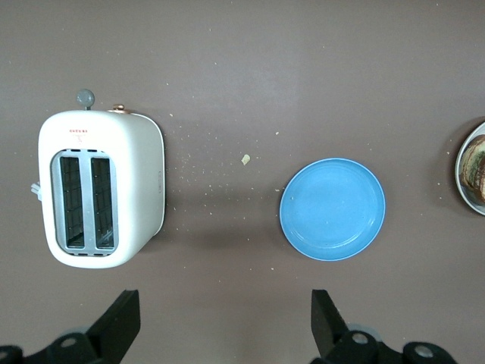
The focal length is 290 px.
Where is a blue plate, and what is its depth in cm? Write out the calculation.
Location: (332, 208)
Endpoints: (280, 209), (384, 209)
Apparent span = 384 − 280 = 104 px
Physical span ≈ 19.6 cm
Depth = focal length × physical span ÷ apparent span = 290 × 19.6 ÷ 104 = 54.7 cm
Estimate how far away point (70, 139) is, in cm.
37.9
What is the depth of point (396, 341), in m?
0.620
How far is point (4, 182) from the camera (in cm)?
55.2
